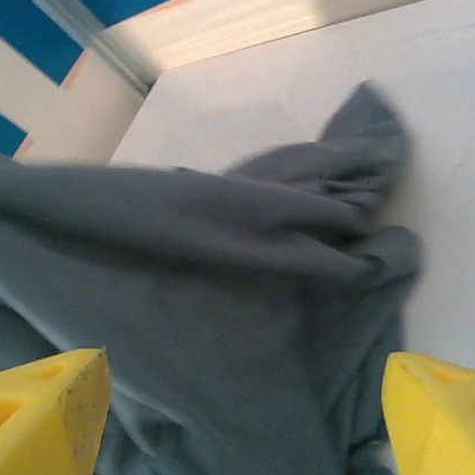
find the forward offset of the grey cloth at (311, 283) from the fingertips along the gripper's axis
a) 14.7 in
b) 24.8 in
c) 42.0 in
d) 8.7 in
d
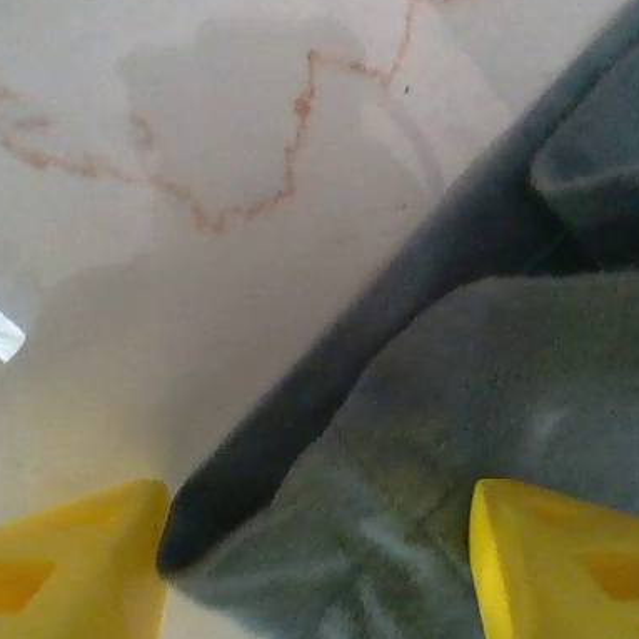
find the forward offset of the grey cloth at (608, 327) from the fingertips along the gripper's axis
0.2 in
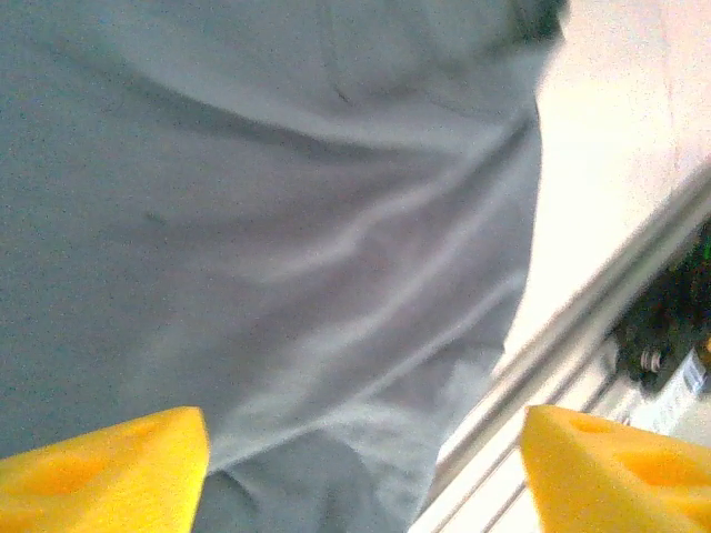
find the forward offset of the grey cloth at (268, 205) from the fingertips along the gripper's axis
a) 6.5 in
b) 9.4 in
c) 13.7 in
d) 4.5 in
d
